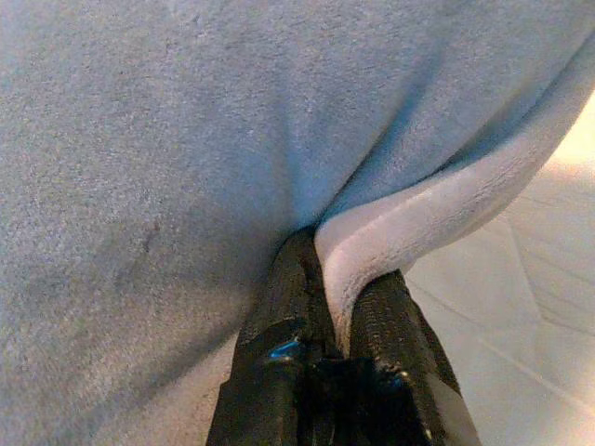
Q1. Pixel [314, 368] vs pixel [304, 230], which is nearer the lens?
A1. pixel [314, 368]

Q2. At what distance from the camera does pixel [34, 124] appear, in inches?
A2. 2.7 inches

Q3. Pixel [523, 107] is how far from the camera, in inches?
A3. 3.4 inches

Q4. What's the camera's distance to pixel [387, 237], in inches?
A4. 3.0 inches

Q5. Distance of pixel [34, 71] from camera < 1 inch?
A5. no

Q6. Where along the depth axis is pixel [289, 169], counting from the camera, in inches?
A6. 3.2 inches

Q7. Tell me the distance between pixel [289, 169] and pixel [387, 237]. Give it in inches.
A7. 1.0 inches

